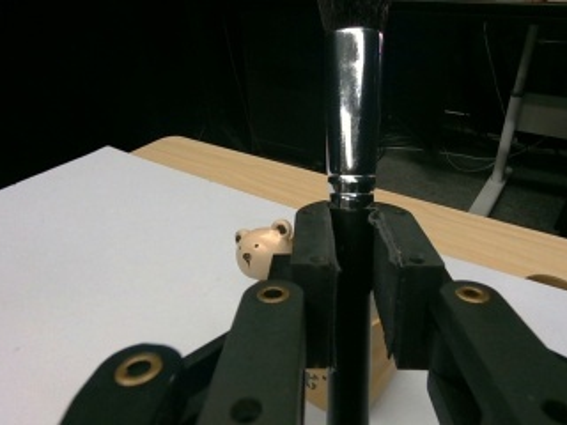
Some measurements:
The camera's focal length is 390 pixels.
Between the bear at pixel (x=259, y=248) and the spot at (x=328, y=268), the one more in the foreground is the spot at (x=328, y=268).
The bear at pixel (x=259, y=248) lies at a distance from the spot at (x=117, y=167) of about 38.0 cm.
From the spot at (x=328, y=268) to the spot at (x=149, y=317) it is 24.5 cm.
